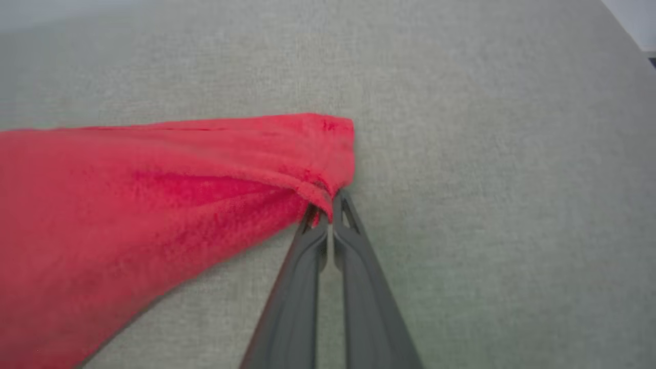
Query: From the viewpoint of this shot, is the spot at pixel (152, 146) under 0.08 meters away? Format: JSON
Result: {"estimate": false}
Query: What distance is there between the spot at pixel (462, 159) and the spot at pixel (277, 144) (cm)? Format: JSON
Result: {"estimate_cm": 11.0}
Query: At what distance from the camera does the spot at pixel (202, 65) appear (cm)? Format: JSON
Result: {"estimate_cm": 19.0}
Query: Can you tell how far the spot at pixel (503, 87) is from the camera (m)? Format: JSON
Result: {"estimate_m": 0.166}
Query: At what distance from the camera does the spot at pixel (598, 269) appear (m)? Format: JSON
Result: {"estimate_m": 0.121}
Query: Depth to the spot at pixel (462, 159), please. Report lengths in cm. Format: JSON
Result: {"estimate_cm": 14.8}
